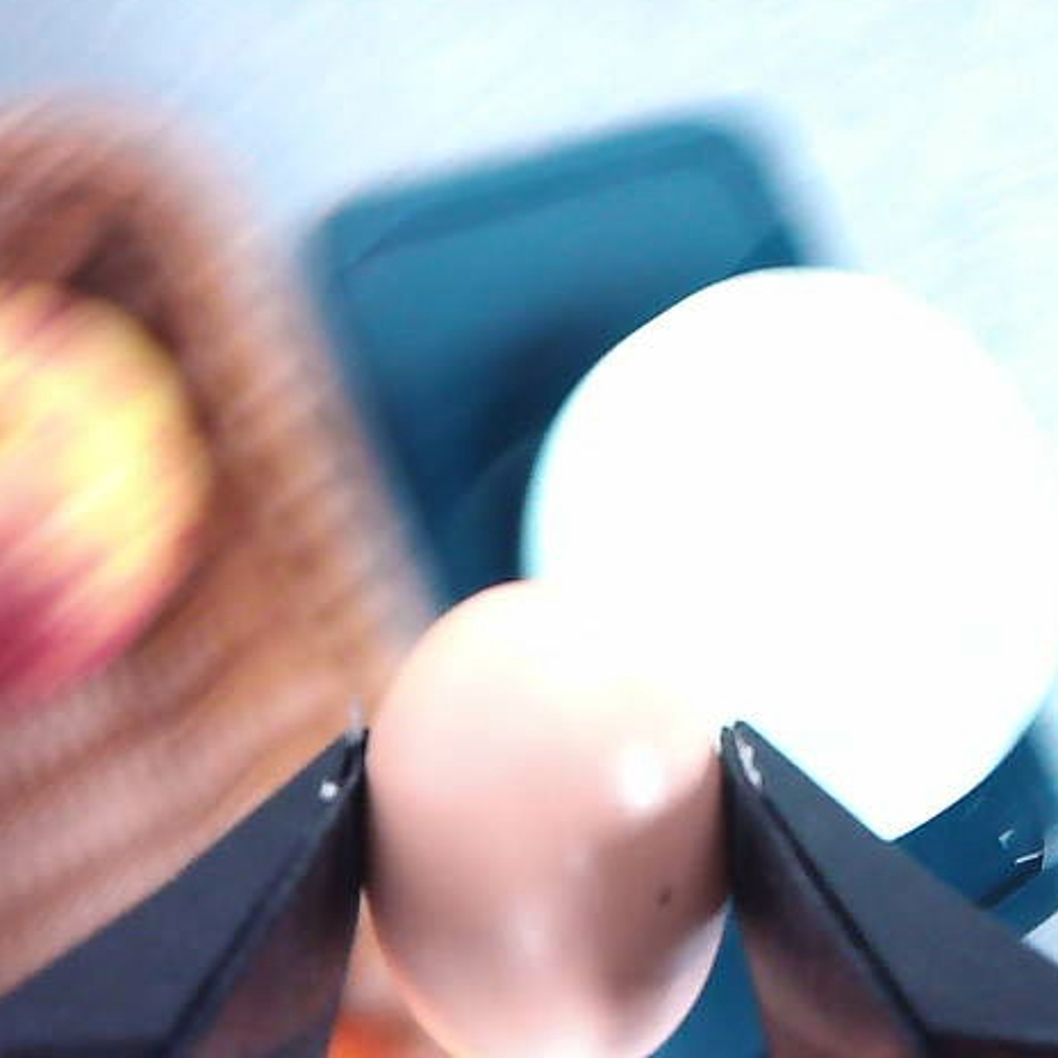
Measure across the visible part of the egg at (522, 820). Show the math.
Physical span ≈ 3.9 cm
Edge pixels: (369, 820), (722, 820)
Apparent span = 722 - 369 = 353 px
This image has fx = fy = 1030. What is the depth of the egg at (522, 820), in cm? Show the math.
Distance = focal length * physical span / apparent span = 1030 * 3.9 / 353 = 11.4 cm
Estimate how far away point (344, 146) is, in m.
0.310
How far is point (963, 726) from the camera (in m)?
0.265
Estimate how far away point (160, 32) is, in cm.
29.9
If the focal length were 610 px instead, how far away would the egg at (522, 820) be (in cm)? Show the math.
Distance = focal length * physical span / apparent span = 610 * 3.9 / 353 = 6.7 cm
